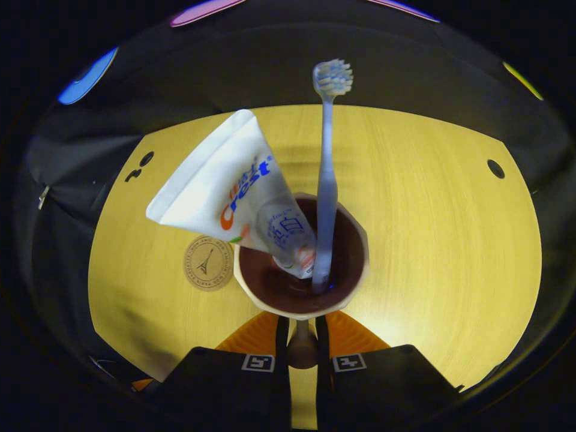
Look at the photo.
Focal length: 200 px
Operator: How distant is the coaster at (x=209, y=272) from the point at (x=177, y=304) (centimetres)? Just the number.
Robot: 9.1
Operator: Less than 38cm from the camera: is that where the coaster at (x=209, y=272) is?
Robot: yes
Operator: Compute the norm of the vector from the point at (x=228, y=342) to the point at (x=159, y=226). Answer in centimetres. Just the number.
Robot: 30.4
Operator: Quick check: how far is the point at (x=424, y=186) from the point at (x=372, y=194) (centimetres)? Just the number.
Robot: 9.1
